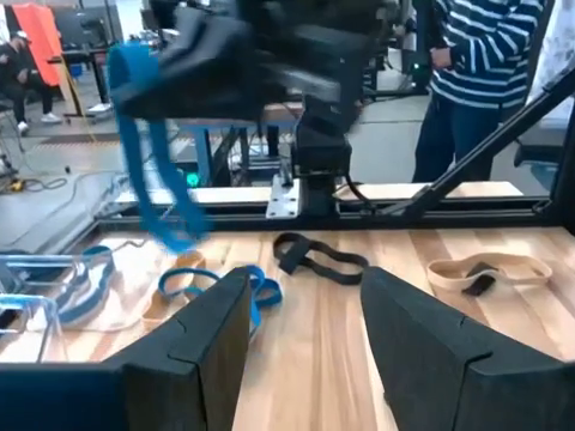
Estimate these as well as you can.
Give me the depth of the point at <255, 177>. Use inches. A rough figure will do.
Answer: 101
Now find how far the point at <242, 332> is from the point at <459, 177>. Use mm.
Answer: 550
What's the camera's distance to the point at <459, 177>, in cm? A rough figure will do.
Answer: 57
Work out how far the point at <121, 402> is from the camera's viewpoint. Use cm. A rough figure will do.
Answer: 3
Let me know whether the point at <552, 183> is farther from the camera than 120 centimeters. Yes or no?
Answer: No.
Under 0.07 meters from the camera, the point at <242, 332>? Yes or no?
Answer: No.
